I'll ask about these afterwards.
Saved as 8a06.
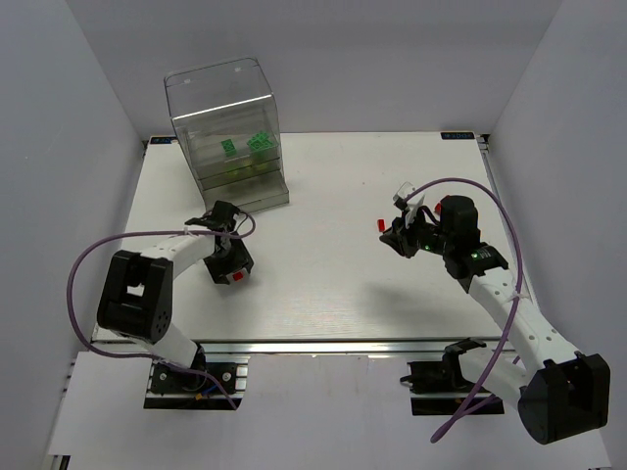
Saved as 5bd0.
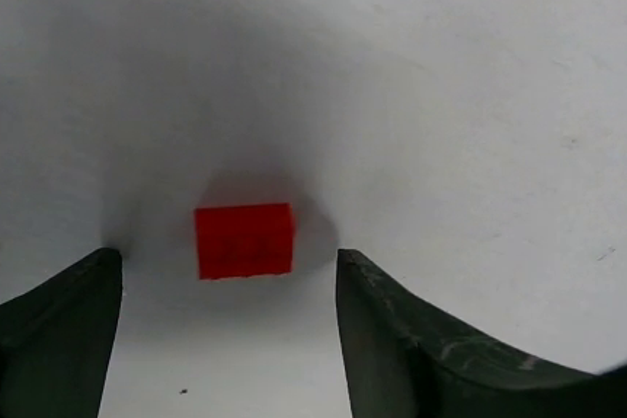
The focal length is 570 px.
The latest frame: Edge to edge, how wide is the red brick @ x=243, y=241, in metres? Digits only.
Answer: 0.024
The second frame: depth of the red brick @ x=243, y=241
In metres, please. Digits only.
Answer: 0.140
